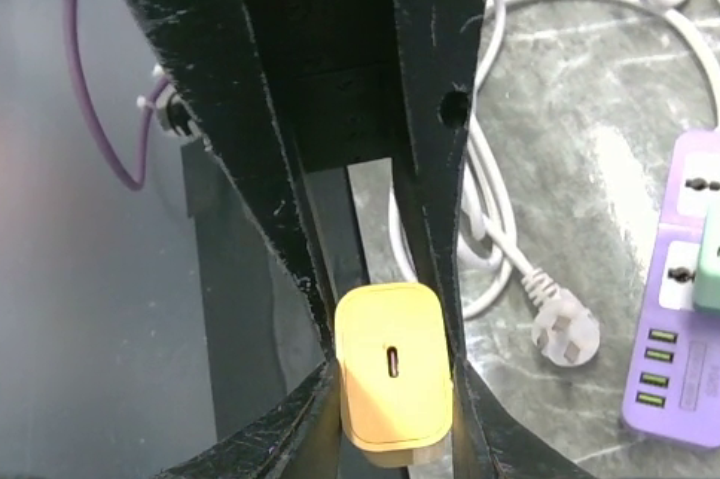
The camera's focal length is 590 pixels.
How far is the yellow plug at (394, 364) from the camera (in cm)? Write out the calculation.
Physical size ≈ 4.6 cm
Edge pixels: (387, 285), (403, 466)
Apparent size = √((403 − 387)² + (466 − 285)²) = 182 px
Depth = focal length × physical size / apparent size = 590 × 4.6 / 182 = 14.9 cm
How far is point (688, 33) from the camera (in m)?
0.344
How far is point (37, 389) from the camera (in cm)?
43.5
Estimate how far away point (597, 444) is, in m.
0.304
